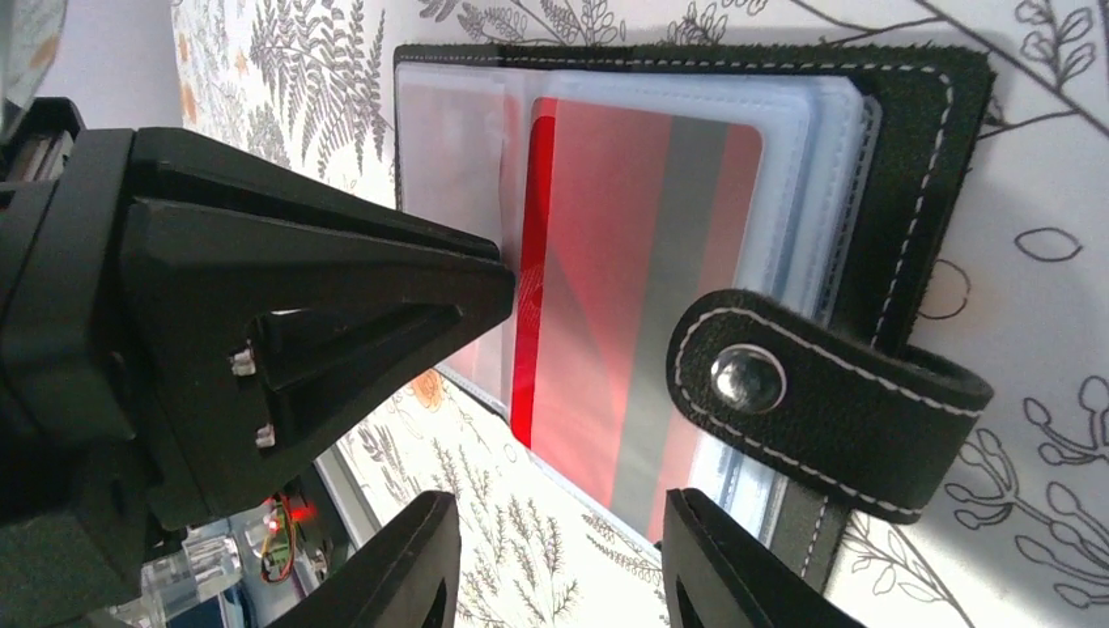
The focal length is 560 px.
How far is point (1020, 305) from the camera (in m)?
0.075
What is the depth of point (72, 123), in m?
0.124
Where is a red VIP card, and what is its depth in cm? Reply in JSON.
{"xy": [641, 175], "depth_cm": 10.2}
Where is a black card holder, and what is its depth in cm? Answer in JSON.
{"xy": [930, 81], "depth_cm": 7.4}
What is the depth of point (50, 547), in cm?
7.6
